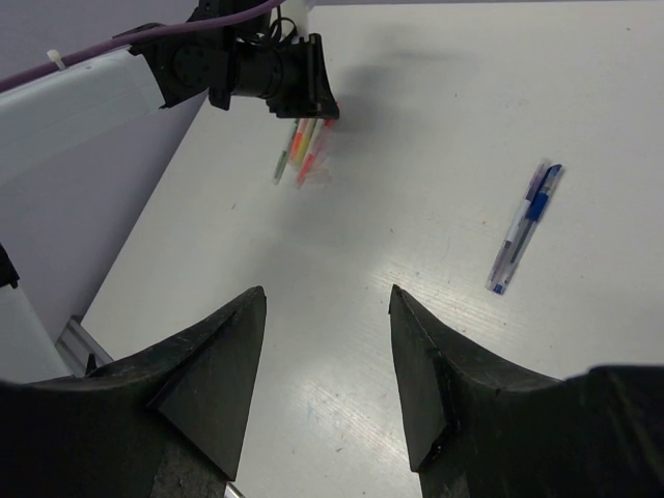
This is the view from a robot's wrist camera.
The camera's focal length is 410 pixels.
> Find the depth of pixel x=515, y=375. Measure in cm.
7.1 cm, roughly.
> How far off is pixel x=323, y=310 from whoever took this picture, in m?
Looks like 0.508 m.
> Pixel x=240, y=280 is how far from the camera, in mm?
That's 590 mm.
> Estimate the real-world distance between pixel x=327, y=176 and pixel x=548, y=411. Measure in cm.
I'd say 55.0 cm.
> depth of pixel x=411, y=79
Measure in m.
That's 0.563 m.
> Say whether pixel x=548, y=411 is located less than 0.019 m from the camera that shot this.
No
